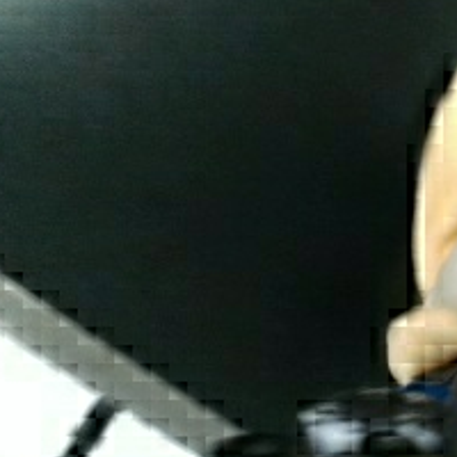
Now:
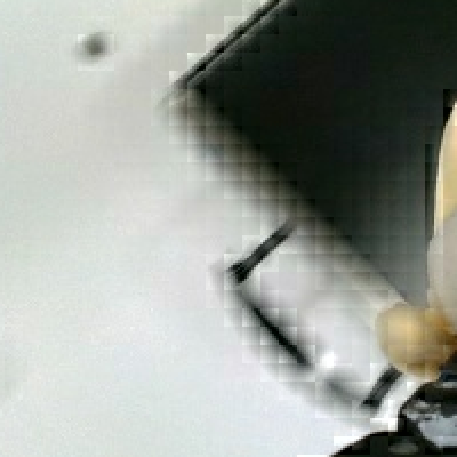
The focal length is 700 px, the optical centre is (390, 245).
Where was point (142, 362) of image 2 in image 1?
out of view
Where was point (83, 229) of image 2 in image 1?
out of view
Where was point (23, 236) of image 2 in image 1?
out of view
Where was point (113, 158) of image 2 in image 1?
out of view
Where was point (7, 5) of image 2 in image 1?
out of view
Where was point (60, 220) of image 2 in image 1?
out of view
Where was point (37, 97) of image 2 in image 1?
out of view
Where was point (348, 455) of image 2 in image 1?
on the gripper
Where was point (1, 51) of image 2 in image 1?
out of view
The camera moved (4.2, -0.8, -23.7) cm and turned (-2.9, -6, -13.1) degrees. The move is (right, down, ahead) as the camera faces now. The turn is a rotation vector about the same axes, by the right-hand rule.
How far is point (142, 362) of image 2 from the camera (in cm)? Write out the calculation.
In image 1: out of view, so can't triangulate
Estimated depth ≈ 49.4 cm
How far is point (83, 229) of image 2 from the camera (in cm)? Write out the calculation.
In image 1: out of view, so can't triangulate
Estimated depth ≈ 50.3 cm
